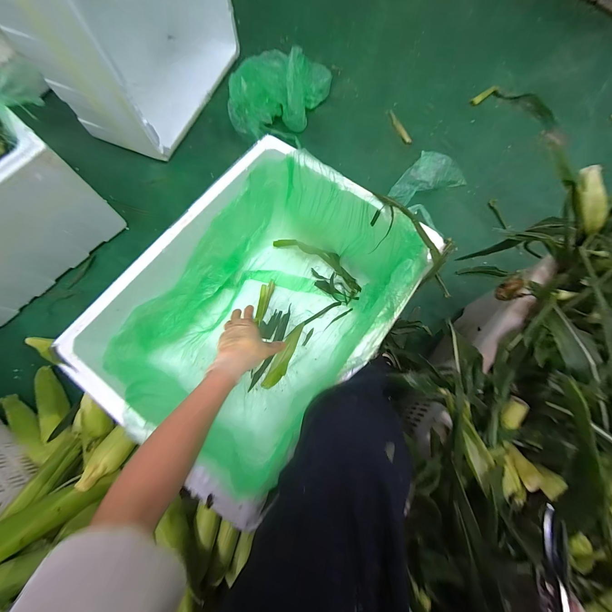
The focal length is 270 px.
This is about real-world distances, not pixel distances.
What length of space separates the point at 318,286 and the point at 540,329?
51.3cm

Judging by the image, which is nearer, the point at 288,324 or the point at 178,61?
the point at 288,324

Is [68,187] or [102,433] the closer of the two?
[102,433]

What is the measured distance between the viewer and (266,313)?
75.3 centimetres

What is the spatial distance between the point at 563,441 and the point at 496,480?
0.107 metres

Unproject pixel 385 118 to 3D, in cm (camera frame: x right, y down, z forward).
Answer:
(29.7, -70.4, 100.7)

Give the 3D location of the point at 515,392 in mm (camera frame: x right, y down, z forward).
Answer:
(312, 129, 401)

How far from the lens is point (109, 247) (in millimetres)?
828

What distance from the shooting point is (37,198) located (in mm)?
631

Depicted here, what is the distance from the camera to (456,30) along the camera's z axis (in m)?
1.141

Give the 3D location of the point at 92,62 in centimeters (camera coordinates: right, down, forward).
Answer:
(-52.2, -59.4, 65.6)

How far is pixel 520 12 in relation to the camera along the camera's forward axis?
1180 mm

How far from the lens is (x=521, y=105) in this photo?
1.026 meters

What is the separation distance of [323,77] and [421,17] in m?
0.638

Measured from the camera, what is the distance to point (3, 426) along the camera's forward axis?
0.637 metres

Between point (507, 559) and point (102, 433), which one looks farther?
point (102, 433)

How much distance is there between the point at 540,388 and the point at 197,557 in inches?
25.65

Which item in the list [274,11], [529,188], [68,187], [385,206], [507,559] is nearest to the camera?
[507,559]

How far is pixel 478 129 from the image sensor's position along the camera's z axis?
3.344 ft

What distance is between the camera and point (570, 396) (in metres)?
0.305

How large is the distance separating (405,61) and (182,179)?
1031 millimetres

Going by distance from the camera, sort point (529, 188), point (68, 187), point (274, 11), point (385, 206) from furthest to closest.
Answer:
1. point (274, 11)
2. point (529, 188)
3. point (68, 187)
4. point (385, 206)

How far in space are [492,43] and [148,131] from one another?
139.8 centimetres
